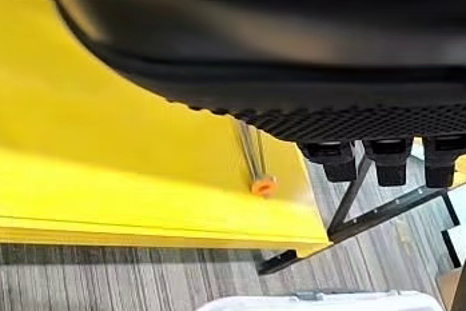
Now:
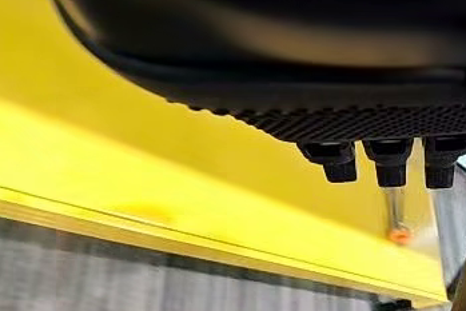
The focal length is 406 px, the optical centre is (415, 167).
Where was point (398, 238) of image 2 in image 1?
[262, 189]
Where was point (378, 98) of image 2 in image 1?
on the gripper
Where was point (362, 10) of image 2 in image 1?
on the gripper
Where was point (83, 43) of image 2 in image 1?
on the gripper
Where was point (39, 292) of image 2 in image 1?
out of view
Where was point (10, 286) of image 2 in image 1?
out of view
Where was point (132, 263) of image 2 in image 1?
out of view
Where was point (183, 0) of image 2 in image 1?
on the gripper
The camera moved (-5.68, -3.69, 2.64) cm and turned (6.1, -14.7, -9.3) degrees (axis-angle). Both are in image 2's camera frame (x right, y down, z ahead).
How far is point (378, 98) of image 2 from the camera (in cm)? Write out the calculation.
Match in image 1: it moves with the camera, so can't triangulate
Depth by eye ≈ 7.0 cm
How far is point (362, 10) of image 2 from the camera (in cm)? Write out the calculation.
Match in image 1: it moves with the camera, so can't triangulate
Depth by eye ≈ 5.4 cm
